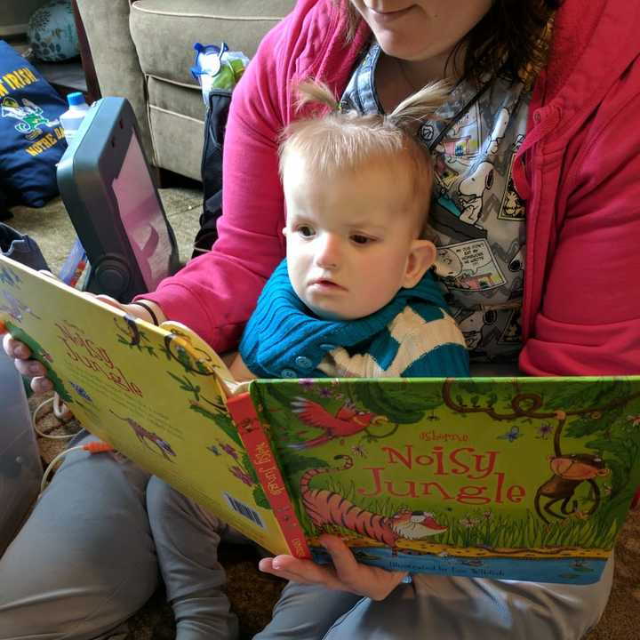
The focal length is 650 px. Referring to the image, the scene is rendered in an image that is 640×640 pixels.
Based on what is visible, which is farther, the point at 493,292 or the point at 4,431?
the point at 4,431

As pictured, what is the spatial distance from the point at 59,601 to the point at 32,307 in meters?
0.42

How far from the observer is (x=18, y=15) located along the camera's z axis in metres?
2.86

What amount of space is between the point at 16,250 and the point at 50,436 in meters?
0.36

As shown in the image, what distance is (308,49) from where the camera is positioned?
810 millimetres

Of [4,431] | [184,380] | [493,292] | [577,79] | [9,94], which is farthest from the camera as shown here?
[9,94]

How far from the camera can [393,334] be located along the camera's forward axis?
75 cm

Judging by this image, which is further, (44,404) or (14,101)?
(14,101)

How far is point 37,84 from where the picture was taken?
2246mm

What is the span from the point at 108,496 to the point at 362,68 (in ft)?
2.27

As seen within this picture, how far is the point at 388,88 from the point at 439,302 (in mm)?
277

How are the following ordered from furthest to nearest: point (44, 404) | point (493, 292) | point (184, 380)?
point (44, 404)
point (493, 292)
point (184, 380)

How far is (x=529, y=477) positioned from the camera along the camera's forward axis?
1.76 ft

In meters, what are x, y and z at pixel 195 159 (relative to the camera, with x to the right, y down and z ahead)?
(-0.37, -0.48, 1.94)

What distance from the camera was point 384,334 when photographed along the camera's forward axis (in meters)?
0.76

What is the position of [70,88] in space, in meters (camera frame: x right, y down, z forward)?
(-0.95, -0.89, 2.49)

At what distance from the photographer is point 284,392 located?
19.3 inches

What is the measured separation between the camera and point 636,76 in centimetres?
62

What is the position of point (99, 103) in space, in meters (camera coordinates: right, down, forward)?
(-0.43, -0.42, 1.28)

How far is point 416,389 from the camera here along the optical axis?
464 mm

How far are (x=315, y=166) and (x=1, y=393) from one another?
0.68 metres

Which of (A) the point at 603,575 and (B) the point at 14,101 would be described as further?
(B) the point at 14,101

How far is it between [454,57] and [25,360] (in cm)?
64
